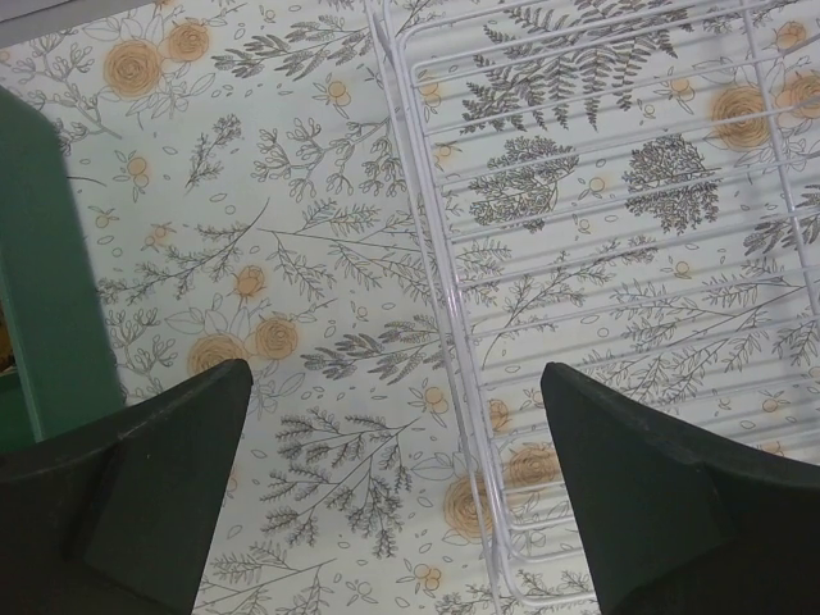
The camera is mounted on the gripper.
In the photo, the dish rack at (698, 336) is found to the right of the gripper.
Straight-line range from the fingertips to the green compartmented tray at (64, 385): 8.2 in.
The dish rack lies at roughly 11.9 in from the camera.
